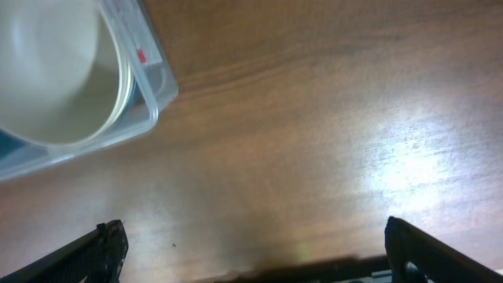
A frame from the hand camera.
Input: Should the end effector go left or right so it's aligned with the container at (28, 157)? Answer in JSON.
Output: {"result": "left"}
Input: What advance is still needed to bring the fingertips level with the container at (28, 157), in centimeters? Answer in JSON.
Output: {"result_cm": 16.7}
